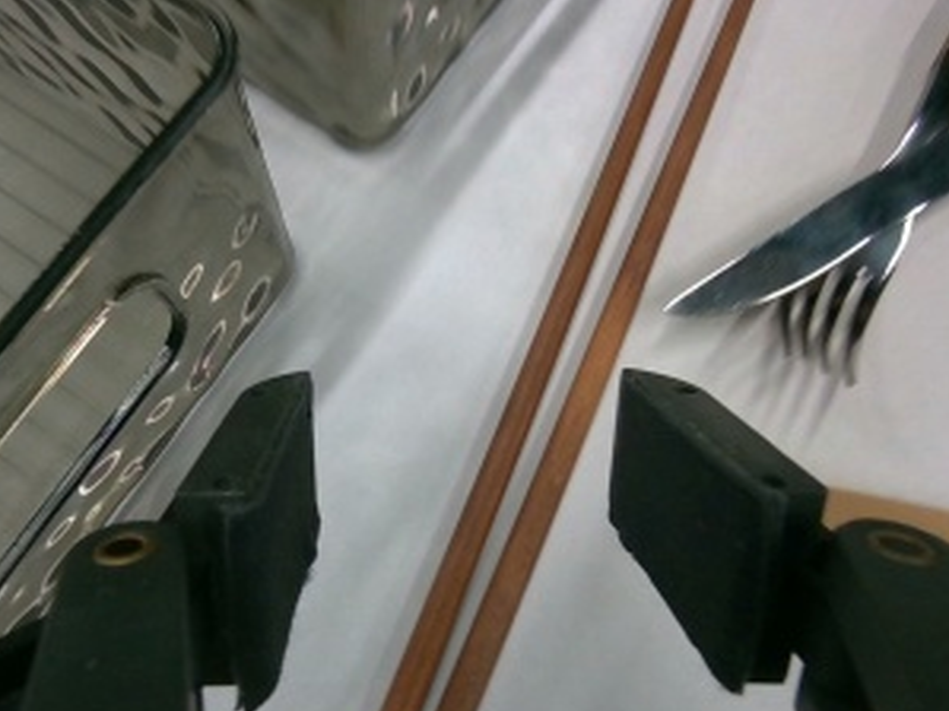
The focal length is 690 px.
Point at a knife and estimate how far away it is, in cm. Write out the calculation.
Position in the image: (887, 198)
Endpoints: (871, 176), (898, 220)
Size in the image = sqrt((898 - 871)^2 + (220 - 176)^2) = 52 px
Real size ≈ 1.3 cm
Depth = focal length * real size / size in the image = 690 * 1.3 / 52 = 17.2 cm
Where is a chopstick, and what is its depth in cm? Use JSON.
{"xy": [401, 709], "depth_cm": 14.8}
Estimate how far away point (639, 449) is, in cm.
9.0
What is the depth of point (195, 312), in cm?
13.2
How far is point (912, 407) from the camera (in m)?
0.165
